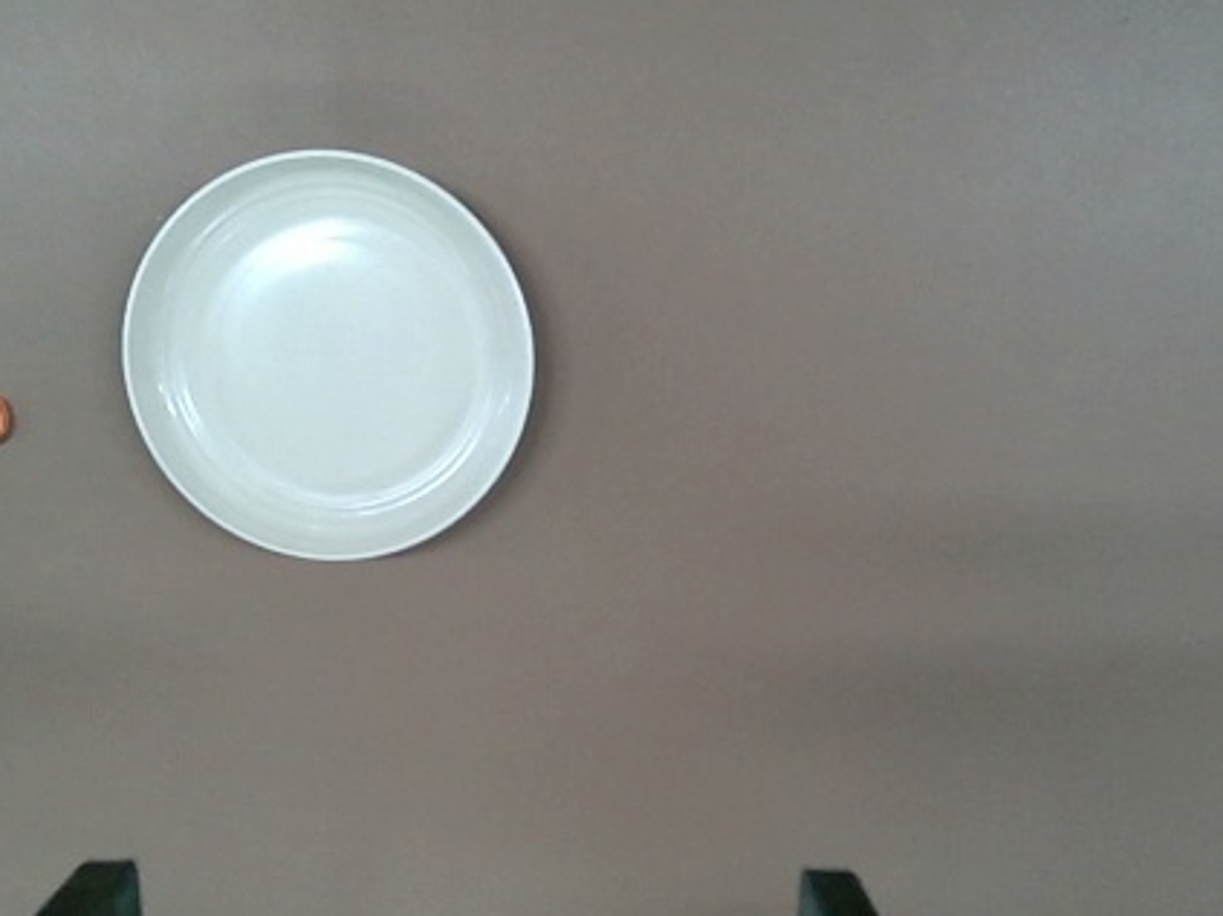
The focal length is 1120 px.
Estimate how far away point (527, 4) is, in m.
0.530
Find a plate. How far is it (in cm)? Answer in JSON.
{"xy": [325, 325], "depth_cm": 55.8}
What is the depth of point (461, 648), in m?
0.594
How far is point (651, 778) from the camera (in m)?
0.605
